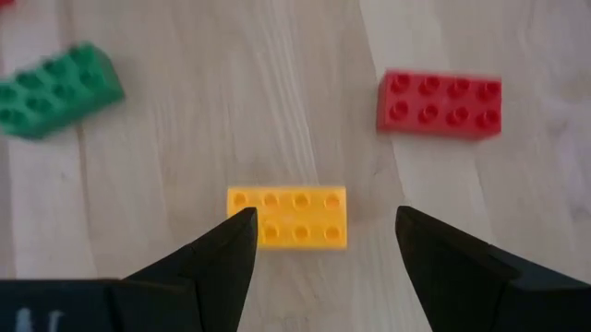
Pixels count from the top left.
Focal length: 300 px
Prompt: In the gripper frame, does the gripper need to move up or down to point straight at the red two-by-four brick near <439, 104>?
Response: up

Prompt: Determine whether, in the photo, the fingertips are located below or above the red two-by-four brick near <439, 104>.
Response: below

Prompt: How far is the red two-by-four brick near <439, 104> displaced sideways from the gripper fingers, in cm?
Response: 7 to the right

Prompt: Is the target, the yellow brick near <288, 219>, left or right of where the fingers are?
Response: left

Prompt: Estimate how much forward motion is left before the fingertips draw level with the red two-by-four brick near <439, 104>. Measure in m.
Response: 0.07

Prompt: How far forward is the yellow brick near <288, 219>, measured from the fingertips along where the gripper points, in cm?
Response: 4

